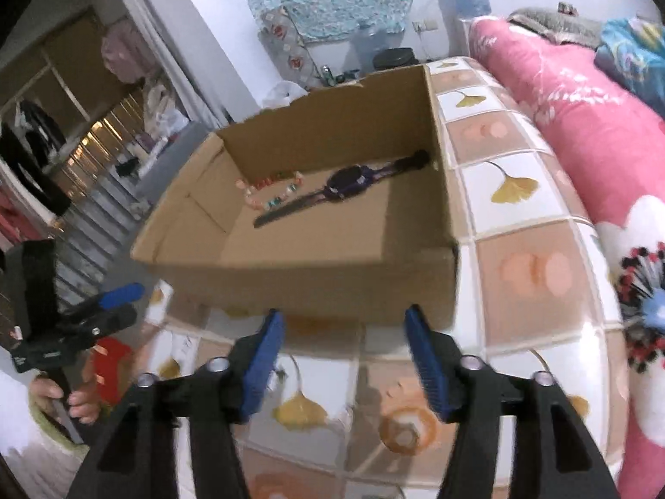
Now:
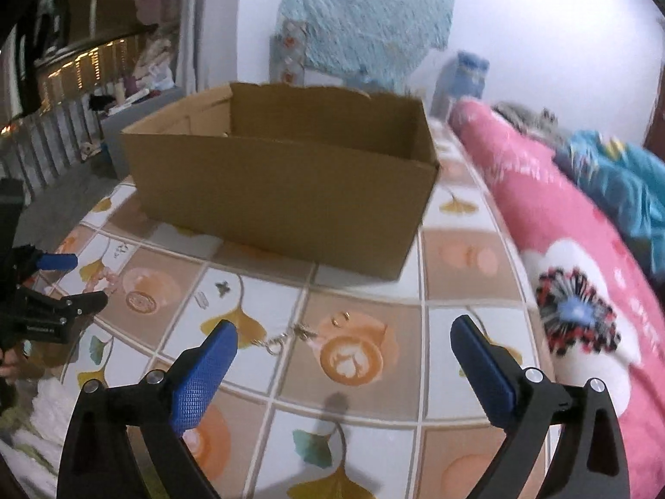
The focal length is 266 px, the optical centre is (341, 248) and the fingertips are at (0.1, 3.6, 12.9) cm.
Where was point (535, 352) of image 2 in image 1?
[607, 394]
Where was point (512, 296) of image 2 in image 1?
[589, 319]
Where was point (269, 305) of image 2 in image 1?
[325, 384]
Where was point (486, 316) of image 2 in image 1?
[554, 357]
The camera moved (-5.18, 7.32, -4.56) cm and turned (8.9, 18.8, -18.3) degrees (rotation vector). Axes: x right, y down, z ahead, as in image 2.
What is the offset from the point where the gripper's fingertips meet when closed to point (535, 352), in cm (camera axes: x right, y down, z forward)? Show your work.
Same point in image 1: (607, 394)
Lens distortion: too large to triangulate
Estimated depth ≈ 15.7 cm
Right of the camera ≈ 15.3 cm
Down from the camera ≈ 8.2 cm
Offset = (right, down, depth) − fingertips = (15.3, 8.2, 15.7) − (0.1, 3.6, 12.9) = (15.2, 4.6, 2.8) cm
Is that point where the fingertips would close? no
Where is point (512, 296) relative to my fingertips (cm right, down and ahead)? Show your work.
Same point in image 1: (589, 319)
Lens distortion: too large to triangulate
Estimated depth ≈ 20.0 cm
Right of the camera ≈ 15.3 cm
Down from the camera ≈ 4.3 cm
Offset = (right, down, depth) − fingertips = (15.3, 4.3, 20.0) − (0.1, 3.6, 12.9) = (15.2, 0.7, 7.1) cm
Is that point where the fingertips would close? no
